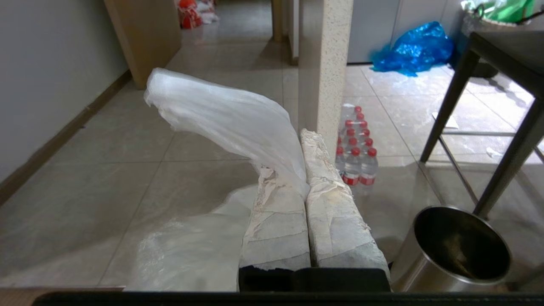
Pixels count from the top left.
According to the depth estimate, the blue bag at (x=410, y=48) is 205 centimetres from the camera.
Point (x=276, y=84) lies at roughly 198 centimetres from the camera.
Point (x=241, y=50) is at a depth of 260 centimetres.
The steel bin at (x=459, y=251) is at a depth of 71 centimetres.
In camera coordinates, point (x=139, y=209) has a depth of 112 centimetres.
